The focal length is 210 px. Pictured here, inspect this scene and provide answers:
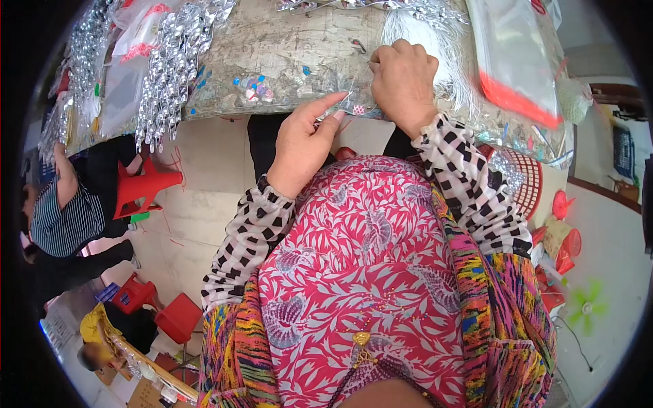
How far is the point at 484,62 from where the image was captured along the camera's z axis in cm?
22.1

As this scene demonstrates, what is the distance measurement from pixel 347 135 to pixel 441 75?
27.74 inches

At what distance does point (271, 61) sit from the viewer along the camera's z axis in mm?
255

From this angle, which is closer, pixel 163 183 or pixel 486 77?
pixel 486 77

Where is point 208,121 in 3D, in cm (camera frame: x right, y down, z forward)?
(-79.0, -50.4, 99.2)

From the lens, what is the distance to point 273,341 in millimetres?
145

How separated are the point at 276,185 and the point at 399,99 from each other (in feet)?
0.565

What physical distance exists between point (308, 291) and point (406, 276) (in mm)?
88

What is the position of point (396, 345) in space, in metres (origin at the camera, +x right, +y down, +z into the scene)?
(0.042, 0.106, 0.130)

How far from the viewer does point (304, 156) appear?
0.219 m

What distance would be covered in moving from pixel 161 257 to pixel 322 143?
1.899 meters

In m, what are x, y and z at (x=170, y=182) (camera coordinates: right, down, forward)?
(-1.156, -0.160, 1.063)

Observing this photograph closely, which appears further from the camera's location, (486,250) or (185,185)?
(185,185)

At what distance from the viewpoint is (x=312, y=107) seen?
8.65 inches

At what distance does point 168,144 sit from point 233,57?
124.6 centimetres

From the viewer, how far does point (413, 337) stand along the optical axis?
0.434 ft

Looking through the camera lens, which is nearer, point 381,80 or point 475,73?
point 381,80

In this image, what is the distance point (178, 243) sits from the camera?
3.950ft

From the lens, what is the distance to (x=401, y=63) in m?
0.195

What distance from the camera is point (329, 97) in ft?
0.755

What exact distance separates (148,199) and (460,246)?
1.839 metres
